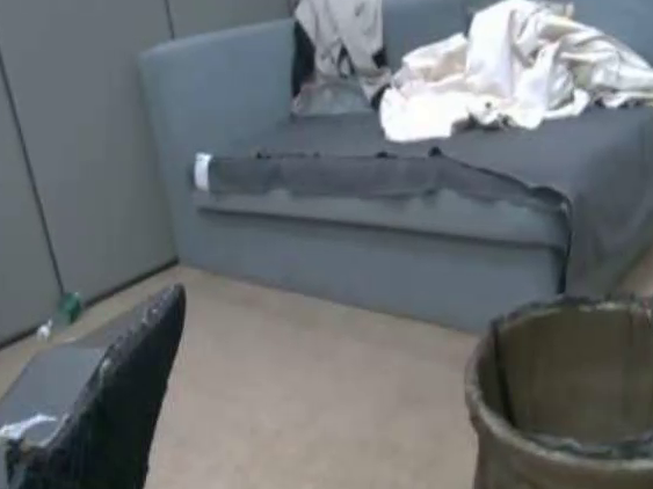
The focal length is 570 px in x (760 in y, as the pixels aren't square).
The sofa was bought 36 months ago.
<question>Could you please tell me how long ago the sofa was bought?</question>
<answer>The sofa was bought 36 months ago.</answer>
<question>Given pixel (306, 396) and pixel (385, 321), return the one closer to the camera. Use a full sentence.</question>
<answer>Of pixel (306, 396) and pixel (385, 321), the camera is closer to pixel (306, 396).</answer>
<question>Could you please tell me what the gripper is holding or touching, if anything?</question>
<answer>Nothing that can be seen.</answer>
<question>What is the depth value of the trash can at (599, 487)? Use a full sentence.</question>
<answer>The trash can at (599, 487) lies at roughly 0.40 metres from the camera.</answer>
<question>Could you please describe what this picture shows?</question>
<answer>The picture shows a blue-grey sofa with a dark cover and crumpled light-coloured fabric on it, standing on a beige floor beside a grey wall, with a brownish open container and a dark object in the foreground.</answer>
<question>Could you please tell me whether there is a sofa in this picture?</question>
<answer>Yes, there is a sofa in the picture.</answer>
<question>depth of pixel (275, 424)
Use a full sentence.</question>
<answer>Seen from the camera, pixel (275, 424) lies at a depth of 1.04 metres.</answer>
